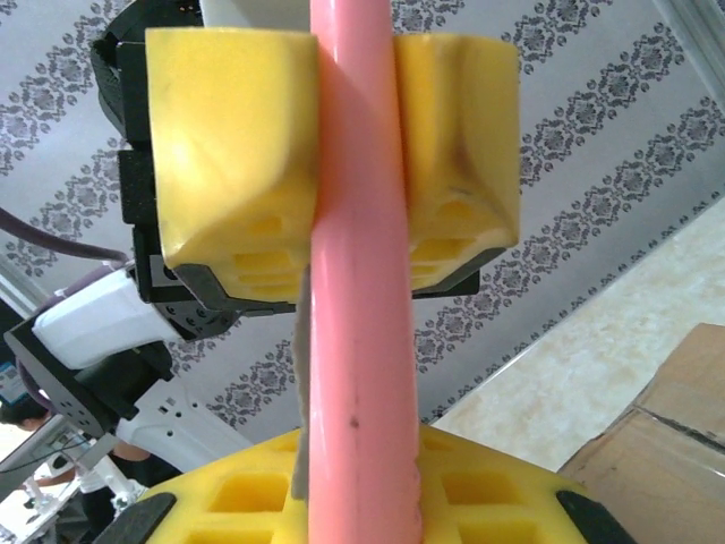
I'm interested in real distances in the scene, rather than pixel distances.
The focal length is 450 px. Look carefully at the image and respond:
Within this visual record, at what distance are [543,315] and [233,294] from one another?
0.729 metres

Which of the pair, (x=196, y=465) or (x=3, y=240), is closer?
(x=196, y=465)

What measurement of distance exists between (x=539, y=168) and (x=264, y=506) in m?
0.712

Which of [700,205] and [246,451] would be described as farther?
[700,205]

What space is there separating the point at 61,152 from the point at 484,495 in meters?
0.791

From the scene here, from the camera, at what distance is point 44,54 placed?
633mm

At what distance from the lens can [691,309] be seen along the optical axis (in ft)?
1.638

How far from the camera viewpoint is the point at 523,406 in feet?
1.879

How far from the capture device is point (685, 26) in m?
0.633

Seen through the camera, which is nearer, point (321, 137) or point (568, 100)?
point (321, 137)

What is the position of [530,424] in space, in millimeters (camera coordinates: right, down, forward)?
(204, 179, 537)

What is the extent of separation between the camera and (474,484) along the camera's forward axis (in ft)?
0.234

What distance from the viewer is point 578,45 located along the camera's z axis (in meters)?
0.647

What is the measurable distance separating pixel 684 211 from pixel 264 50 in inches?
33.10

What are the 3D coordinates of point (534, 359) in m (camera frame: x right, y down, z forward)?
(0.245, 0.119, 0.635)

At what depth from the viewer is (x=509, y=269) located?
0.724 metres

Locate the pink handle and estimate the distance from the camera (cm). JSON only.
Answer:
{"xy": [357, 305], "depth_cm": 5.2}

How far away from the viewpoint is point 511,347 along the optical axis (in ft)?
2.468
